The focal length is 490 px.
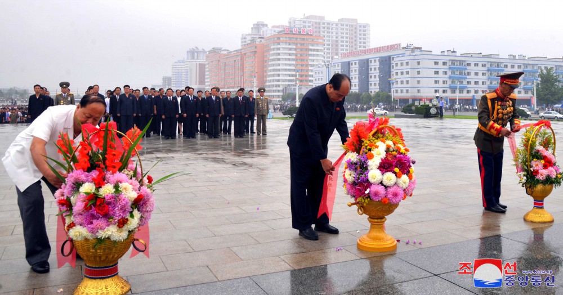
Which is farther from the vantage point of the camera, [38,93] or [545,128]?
[38,93]

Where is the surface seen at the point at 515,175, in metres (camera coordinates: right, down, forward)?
(4.46, 0.54, 9.26)

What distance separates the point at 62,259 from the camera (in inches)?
155

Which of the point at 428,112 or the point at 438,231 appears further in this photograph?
the point at 428,112

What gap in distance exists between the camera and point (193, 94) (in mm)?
20266

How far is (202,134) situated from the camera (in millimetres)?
21609

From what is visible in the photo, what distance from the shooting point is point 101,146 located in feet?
11.5

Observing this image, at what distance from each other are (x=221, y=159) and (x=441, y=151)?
6335mm

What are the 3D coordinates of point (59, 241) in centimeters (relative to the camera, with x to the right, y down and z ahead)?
(-176, 75, 385)

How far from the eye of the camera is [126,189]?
10.9 ft

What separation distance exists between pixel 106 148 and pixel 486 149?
490 cm

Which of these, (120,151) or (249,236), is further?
(249,236)

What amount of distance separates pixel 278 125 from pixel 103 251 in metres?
25.0

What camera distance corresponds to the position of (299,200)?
512cm

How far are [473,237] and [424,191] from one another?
104 inches

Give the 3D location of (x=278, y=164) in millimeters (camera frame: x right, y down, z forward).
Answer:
(-70, 376, 11023)

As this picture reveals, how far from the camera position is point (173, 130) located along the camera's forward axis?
19.0 meters

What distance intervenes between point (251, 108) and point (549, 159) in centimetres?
1495

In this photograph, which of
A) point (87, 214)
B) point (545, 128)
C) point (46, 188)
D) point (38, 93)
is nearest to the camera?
point (87, 214)

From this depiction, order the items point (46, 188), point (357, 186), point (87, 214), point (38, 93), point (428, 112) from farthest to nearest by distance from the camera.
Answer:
point (428, 112)
point (38, 93)
point (46, 188)
point (357, 186)
point (87, 214)

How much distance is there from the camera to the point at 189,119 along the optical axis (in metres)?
19.3

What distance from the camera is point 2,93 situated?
34594 millimetres

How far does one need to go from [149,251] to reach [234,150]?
9.63m
